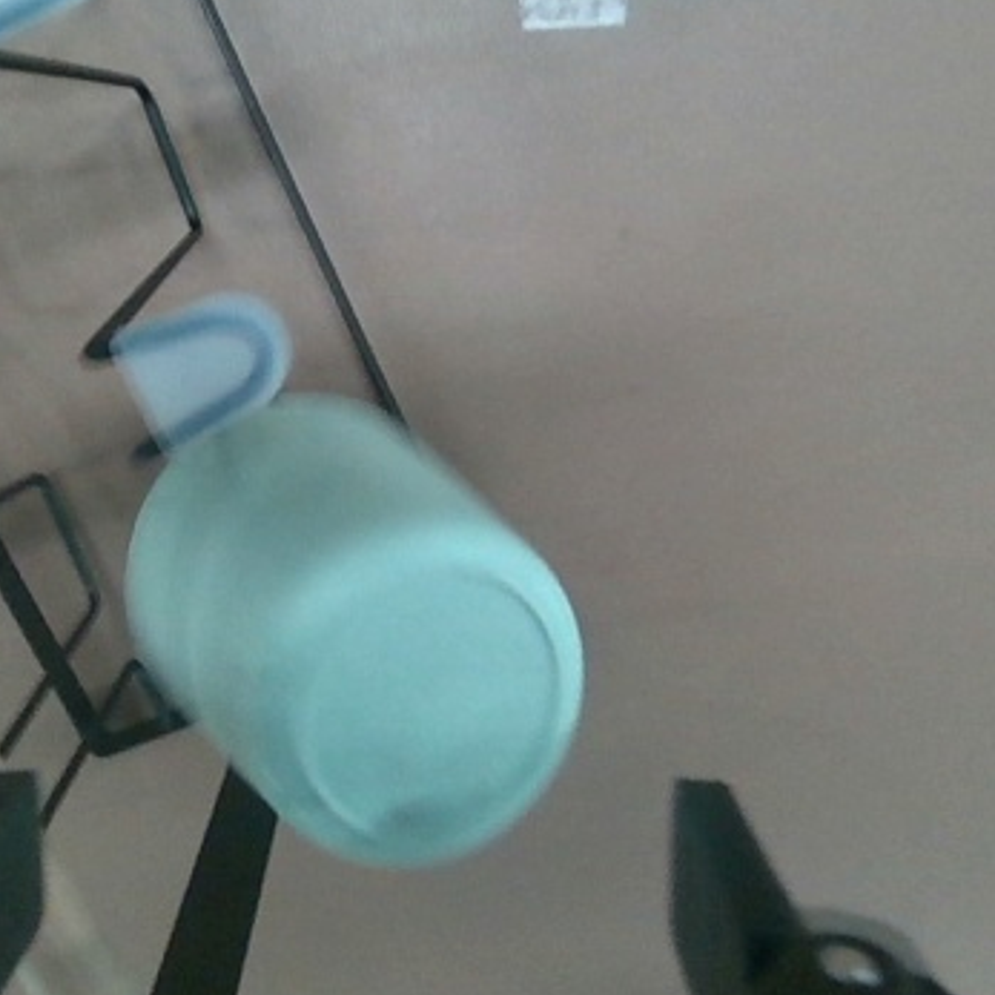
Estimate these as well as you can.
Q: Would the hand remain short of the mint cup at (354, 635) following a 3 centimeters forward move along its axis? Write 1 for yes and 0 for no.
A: 0
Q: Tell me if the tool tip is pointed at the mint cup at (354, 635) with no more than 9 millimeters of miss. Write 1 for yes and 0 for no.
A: 0
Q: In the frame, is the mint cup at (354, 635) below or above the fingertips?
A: above
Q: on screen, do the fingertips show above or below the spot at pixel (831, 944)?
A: above
